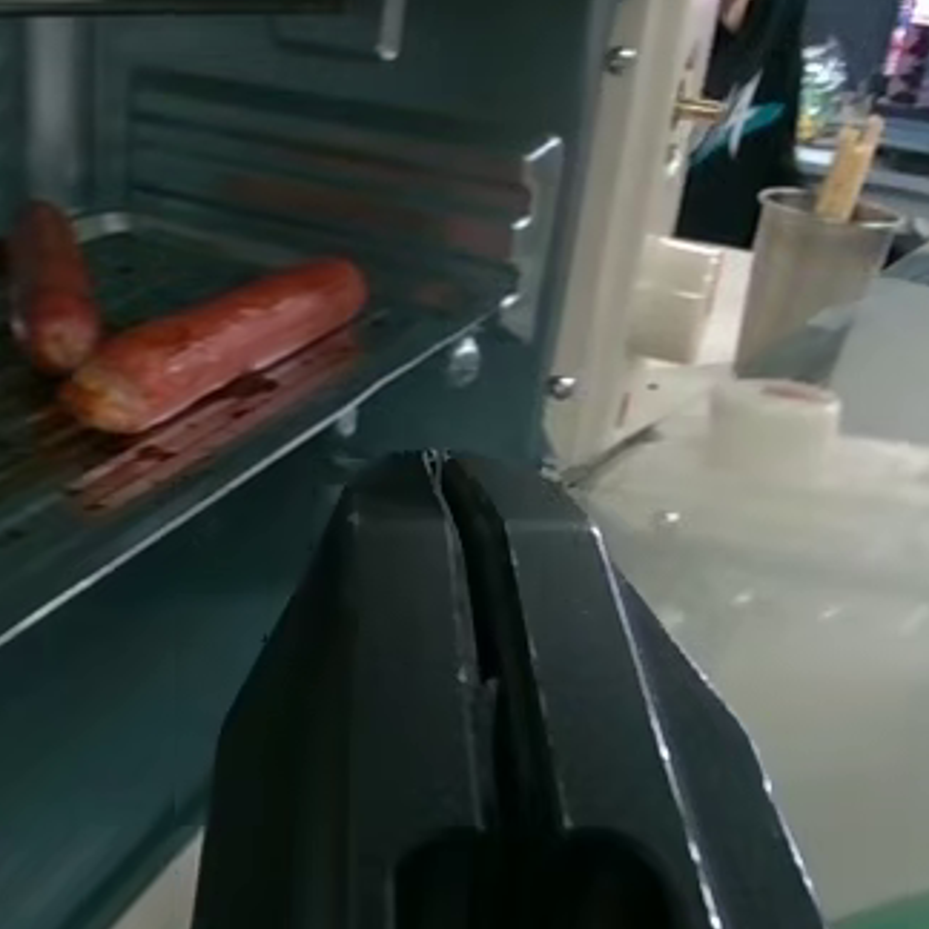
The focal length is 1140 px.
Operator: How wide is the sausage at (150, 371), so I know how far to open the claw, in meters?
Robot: I'd estimate 0.023 m.
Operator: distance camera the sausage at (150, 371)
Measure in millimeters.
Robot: 294 mm or so.
